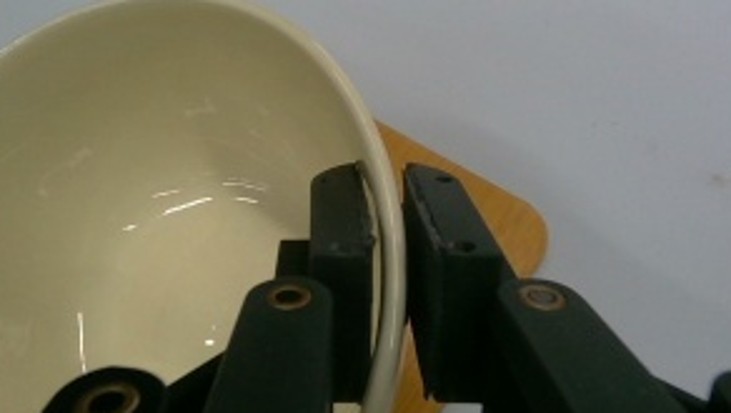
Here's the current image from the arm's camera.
Question: For the spot at pixel (414, 66) and the cream bowl at (93, 244), whose distance to the camera is larger?
(A) the cream bowl at (93, 244) (B) the spot at pixel (414, 66)
Answer: B

Question: What's the distance to the spot at pixel (729, 324) from the camera position?
(A) 9 centimeters (B) 26 centimeters (C) 15 centimeters
Answer: C

Question: Which lies at the greater depth: the spot at pixel (421, 188) or the spot at pixel (138, 299)?
(A) the spot at pixel (138, 299) (B) the spot at pixel (421, 188)
Answer: A

